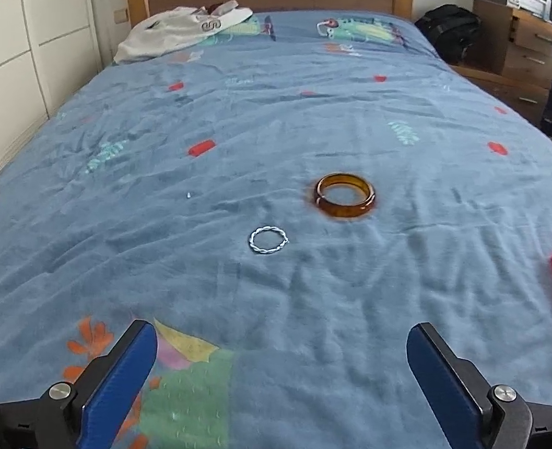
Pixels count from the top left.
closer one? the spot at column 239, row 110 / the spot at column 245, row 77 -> Should be the spot at column 239, row 110.
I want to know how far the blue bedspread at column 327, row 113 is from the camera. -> The depth is 58 cm.
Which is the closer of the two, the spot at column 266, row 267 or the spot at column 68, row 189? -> The spot at column 266, row 267 is the nearer one.
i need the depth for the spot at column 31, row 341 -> Close to 25 cm.
